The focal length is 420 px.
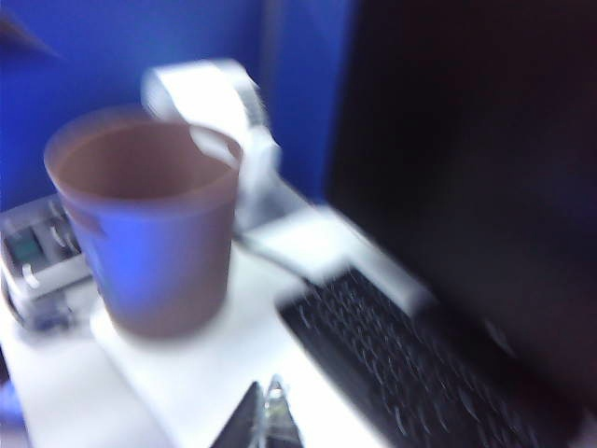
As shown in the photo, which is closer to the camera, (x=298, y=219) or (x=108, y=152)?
(x=108, y=152)

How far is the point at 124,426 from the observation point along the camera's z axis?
1.750 ft

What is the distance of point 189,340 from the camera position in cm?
56.3

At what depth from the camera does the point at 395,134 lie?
1.578 feet

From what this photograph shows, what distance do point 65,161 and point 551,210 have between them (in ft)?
1.556

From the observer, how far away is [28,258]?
26.91 inches

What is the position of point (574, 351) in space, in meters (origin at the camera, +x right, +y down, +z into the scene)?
(0.254, 0.121, 0.399)

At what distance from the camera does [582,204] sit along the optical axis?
345 mm

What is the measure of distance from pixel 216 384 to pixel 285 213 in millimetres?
426

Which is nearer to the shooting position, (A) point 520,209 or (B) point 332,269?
(A) point 520,209

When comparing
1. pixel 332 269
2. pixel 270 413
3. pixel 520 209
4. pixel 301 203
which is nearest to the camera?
pixel 270 413

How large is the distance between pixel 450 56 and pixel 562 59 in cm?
10.0

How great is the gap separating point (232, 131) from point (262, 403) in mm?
623

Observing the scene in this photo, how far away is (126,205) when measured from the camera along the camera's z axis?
0.573 meters

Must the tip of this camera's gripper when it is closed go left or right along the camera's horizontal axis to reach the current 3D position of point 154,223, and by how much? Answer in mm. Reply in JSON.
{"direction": "left", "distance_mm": 131}

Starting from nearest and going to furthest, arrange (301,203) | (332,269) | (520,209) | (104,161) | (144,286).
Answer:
(520,209)
(144,286)
(104,161)
(332,269)
(301,203)

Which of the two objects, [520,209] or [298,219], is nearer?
[520,209]

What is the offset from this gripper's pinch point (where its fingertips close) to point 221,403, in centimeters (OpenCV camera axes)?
(-9.3, 18.6, 43.0)

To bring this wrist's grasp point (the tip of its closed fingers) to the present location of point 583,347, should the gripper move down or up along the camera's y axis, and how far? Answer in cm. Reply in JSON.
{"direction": "down", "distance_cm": 7.8}

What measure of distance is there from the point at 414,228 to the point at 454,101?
0.525 ft

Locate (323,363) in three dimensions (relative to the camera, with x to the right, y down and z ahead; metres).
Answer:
(0.026, 0.187, 0.564)

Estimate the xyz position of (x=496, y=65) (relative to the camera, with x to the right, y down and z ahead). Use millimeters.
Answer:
(164, -133, 363)

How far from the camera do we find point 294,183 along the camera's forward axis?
38.30 inches

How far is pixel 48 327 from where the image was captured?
2.060 feet

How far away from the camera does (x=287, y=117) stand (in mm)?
918

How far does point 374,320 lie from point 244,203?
0.307m

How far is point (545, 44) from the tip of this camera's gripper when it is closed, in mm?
349
